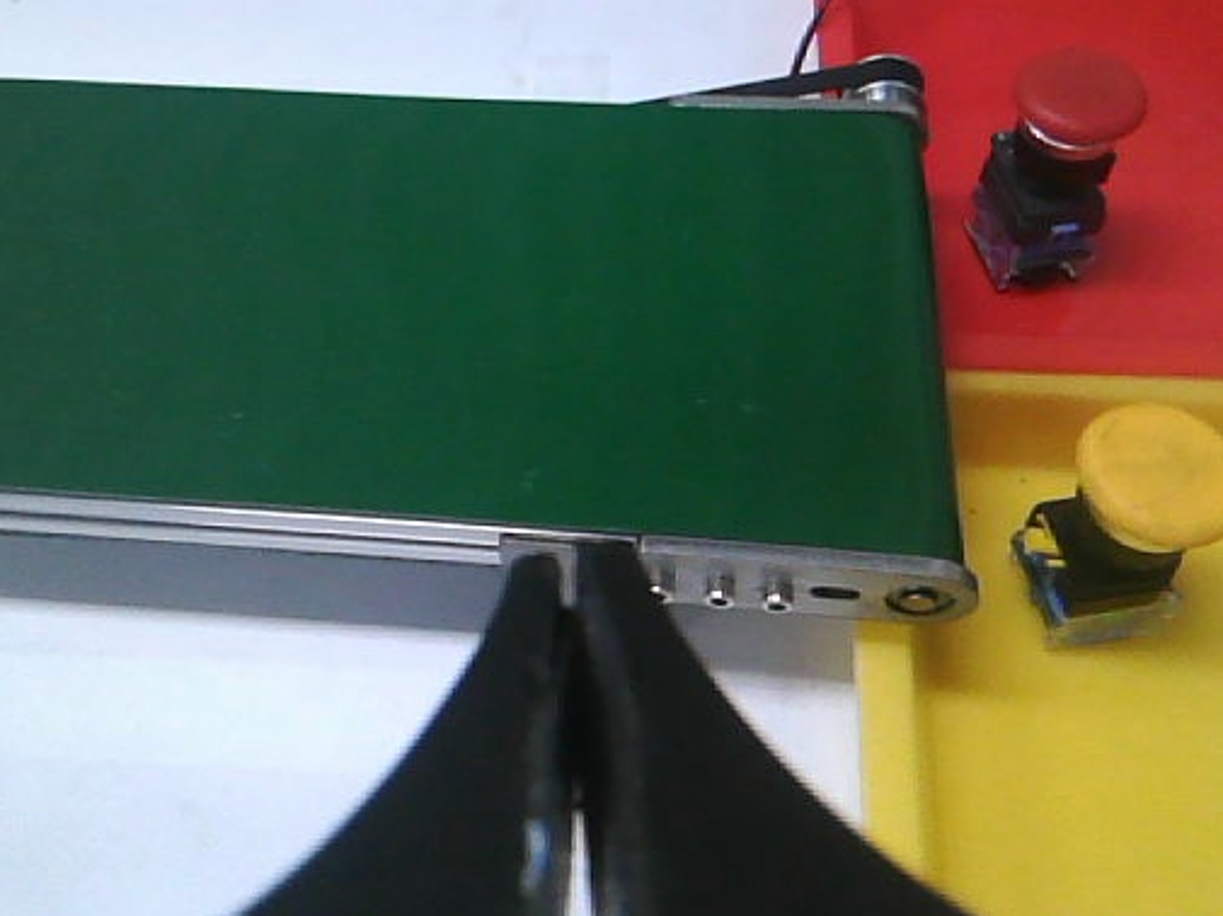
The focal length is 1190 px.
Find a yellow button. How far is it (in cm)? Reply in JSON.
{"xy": [1161, 481], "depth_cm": 28.0}
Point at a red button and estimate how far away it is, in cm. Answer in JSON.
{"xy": [1081, 98], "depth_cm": 35.6}
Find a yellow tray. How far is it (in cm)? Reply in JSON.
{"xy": [1144, 781], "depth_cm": 31.3}
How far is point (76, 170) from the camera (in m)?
0.371
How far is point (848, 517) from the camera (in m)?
0.288
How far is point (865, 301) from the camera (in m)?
0.326
